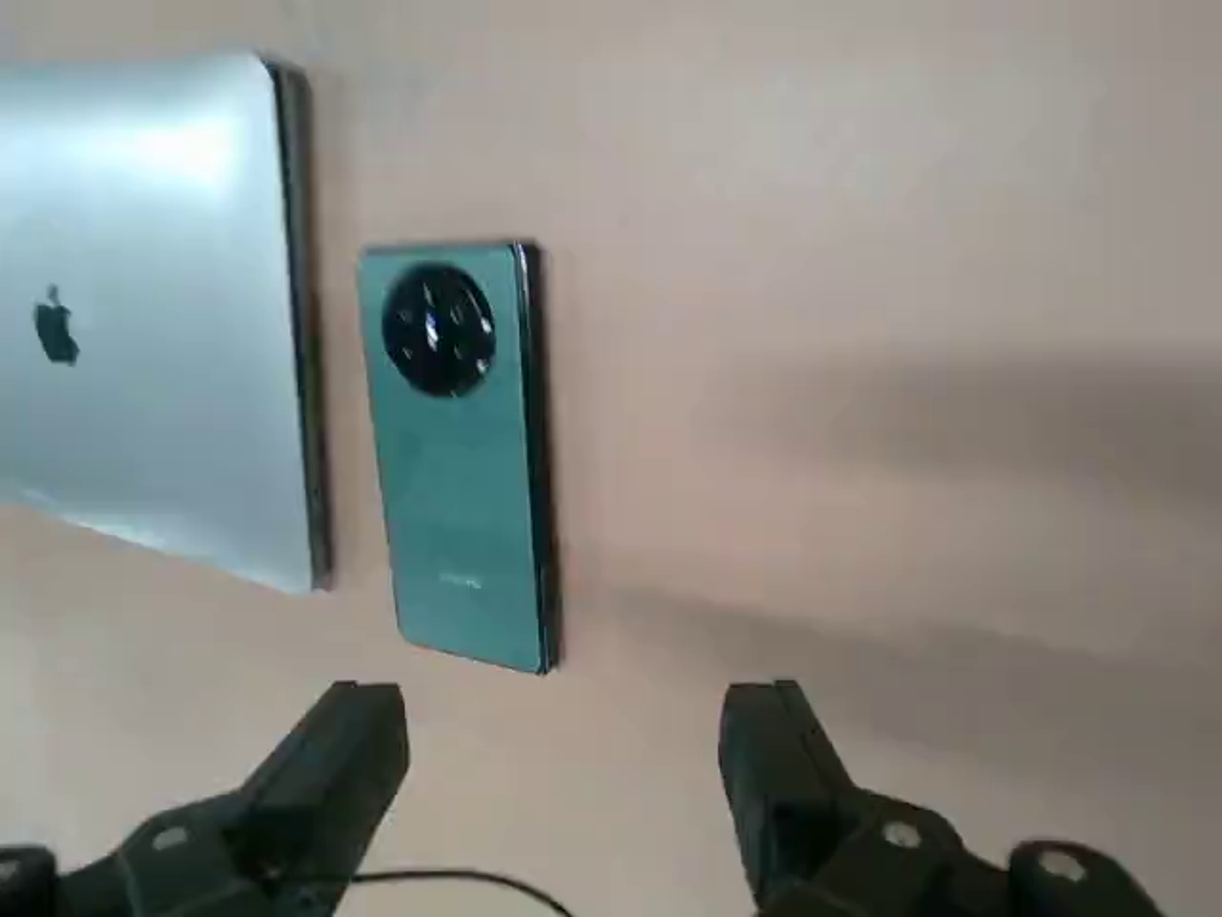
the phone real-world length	0.15 m
